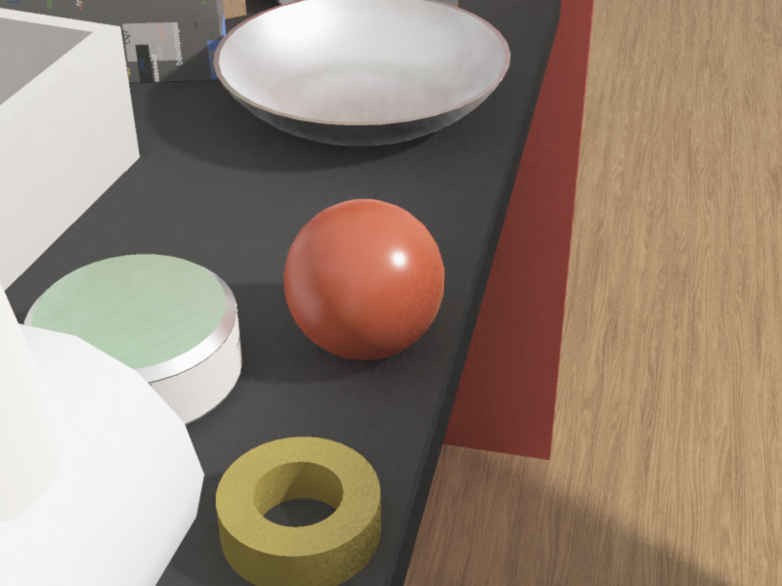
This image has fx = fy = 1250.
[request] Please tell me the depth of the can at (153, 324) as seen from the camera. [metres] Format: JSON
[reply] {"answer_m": 0.493}
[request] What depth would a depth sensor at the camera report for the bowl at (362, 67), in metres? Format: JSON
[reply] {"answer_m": 0.740}
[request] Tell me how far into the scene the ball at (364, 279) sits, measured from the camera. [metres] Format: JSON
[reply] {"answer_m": 0.486}
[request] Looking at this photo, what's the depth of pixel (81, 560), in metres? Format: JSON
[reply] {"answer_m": 0.235}
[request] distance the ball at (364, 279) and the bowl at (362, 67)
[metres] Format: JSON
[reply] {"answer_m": 0.285}
